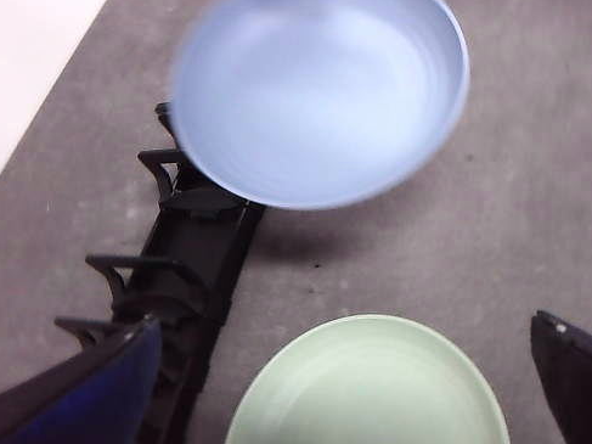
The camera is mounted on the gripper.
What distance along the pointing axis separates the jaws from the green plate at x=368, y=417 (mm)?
~205 millimeters
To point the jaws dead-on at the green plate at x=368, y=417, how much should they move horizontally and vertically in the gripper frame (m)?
Right: 0.015 meters and down: 0.198 meters
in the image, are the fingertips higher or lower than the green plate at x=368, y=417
Higher
